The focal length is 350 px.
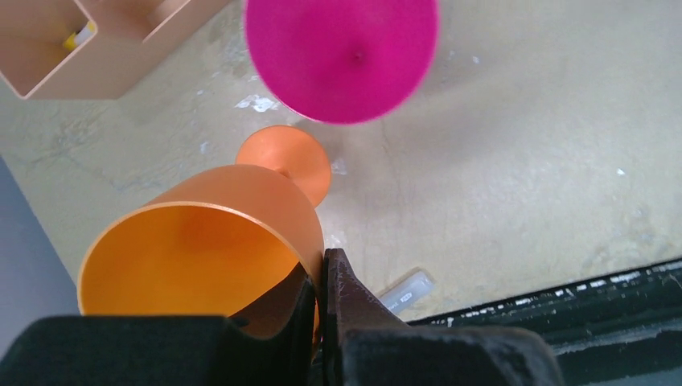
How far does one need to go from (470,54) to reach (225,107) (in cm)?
22.5

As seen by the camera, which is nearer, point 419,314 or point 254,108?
point 254,108

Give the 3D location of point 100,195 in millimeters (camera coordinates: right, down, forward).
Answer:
(-260, -1, 362)

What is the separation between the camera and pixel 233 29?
306 millimetres

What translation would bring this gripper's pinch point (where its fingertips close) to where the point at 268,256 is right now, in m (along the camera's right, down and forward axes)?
(-0.031, 0.005, 0.024)

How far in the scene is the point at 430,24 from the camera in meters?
0.14

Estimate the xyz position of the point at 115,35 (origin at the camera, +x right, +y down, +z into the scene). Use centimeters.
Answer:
(-16.6, -11.5, 24.5)

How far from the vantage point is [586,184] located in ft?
1.02

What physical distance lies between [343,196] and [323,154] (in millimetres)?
78

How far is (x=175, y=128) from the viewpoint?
0.34 meters

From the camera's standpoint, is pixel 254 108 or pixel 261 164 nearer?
pixel 261 164

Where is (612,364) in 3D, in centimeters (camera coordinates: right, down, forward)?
(27.0, 17.0, 34.6)

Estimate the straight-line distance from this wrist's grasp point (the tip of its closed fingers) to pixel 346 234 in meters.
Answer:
0.20

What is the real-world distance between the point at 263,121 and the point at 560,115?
26.5cm

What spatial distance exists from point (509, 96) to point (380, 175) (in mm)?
132

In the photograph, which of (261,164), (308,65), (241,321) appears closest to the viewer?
(241,321)

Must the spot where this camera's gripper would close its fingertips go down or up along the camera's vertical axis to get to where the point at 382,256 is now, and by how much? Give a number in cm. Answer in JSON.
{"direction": "down", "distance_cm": 3.5}

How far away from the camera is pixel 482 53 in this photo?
0.956 feet

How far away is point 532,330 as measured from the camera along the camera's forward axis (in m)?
0.35

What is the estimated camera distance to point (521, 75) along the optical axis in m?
0.29

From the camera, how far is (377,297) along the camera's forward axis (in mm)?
360

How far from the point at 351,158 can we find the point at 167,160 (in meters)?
0.18

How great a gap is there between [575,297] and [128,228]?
0.38 meters

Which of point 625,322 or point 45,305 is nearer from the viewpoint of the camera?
point 625,322

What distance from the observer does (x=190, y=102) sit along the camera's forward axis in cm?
32.7

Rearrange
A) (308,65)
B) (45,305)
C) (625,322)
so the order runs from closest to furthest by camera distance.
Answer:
(308,65)
(625,322)
(45,305)

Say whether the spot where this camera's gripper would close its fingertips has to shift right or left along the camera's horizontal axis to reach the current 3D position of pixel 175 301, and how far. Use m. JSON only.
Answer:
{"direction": "left", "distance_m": 0.064}
